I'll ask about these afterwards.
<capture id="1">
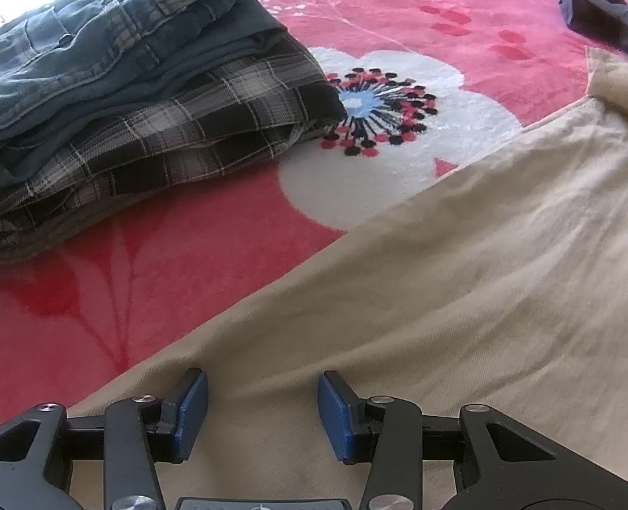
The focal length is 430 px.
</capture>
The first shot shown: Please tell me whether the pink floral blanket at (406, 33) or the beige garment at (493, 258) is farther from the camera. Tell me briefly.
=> The pink floral blanket, by depth.
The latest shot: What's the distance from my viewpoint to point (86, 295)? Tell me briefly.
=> It's roughly 7.8 inches from the lens.
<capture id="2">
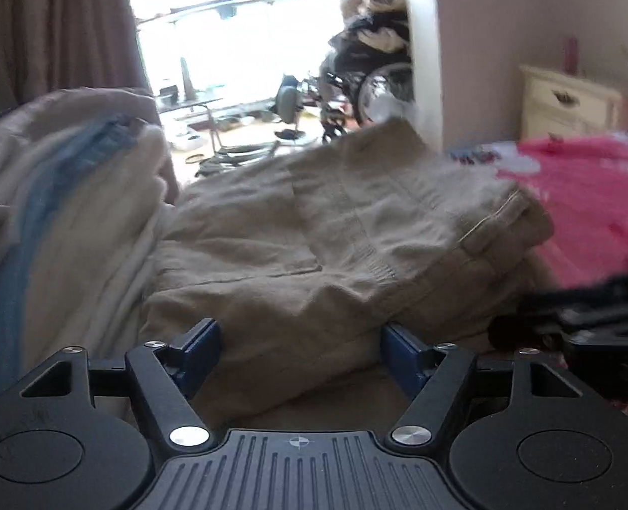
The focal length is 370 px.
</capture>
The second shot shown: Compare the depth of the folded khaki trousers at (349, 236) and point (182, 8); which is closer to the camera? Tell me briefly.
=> The folded khaki trousers at (349, 236) is the nearer one.
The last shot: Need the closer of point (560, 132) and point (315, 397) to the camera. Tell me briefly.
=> Point (315, 397) is closer to the camera.
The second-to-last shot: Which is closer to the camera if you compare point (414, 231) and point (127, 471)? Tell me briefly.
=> Going with point (127, 471).
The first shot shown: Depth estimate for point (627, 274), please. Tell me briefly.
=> Its depth is about 7.0 inches.
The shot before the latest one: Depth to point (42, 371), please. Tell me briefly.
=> About 6.6 inches from the camera.
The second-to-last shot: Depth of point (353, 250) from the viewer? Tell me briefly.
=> Somewhere near 7.6 inches.
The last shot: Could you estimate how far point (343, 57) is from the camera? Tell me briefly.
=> Roughly 71.9 inches.
